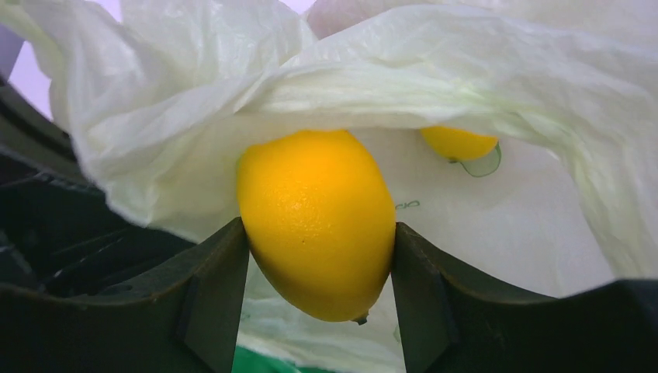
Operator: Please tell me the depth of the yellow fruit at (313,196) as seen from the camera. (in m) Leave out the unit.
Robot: 0.119
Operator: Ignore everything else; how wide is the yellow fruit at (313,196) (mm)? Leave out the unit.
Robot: 57
